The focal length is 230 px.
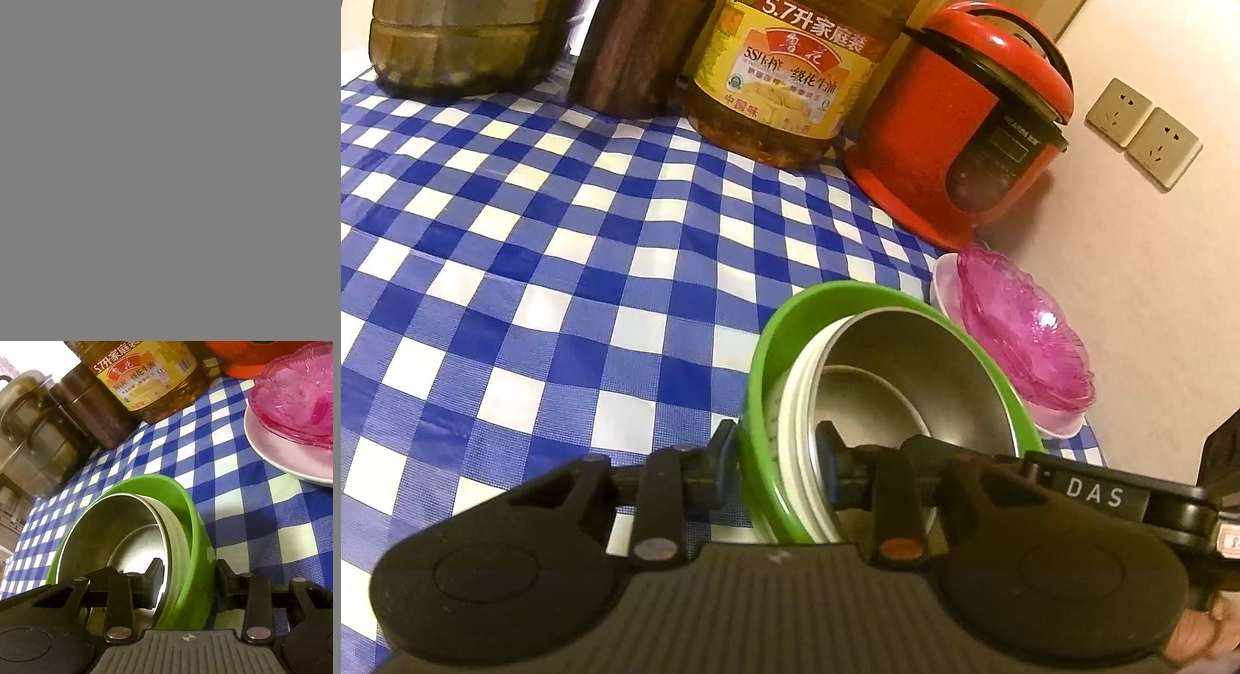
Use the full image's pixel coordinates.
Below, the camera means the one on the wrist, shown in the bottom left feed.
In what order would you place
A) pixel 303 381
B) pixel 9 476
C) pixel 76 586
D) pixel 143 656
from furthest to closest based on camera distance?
pixel 9 476
pixel 303 381
pixel 76 586
pixel 143 656

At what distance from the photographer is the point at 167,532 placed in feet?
0.41

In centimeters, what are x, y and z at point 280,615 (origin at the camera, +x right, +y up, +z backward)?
(6.7, -6.5, -11.9)

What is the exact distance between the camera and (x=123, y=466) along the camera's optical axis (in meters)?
0.41

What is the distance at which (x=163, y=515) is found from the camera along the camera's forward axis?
5.32 inches

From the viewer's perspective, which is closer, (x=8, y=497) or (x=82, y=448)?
(x=82, y=448)

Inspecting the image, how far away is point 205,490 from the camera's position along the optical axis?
0.25 meters

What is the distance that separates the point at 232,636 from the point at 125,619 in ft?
0.10

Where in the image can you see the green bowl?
[189, 517]

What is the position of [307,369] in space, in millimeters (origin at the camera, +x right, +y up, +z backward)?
(156, 158, -199)

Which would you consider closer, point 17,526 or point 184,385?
point 184,385

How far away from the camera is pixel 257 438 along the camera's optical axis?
18.9 centimetres

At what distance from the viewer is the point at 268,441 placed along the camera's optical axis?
18.1cm

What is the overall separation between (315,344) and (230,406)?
156 mm

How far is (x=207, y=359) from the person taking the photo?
449 mm

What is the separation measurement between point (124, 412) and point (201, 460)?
0.914 ft

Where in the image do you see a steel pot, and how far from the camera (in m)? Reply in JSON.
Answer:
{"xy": [20, 436], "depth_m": 0.426}

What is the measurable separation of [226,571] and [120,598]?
0.178ft

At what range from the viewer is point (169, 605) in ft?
0.34
